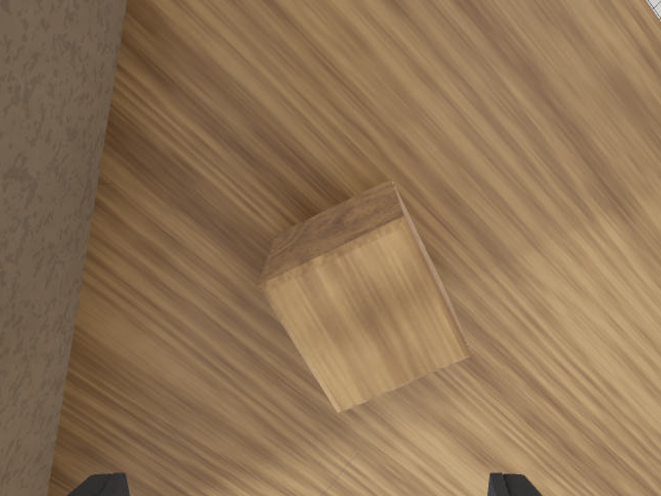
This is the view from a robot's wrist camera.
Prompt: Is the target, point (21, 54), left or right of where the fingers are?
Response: Left.

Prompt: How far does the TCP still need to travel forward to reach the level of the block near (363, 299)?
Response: About 0.7 in.

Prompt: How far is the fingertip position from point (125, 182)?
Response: About 3.2 in.

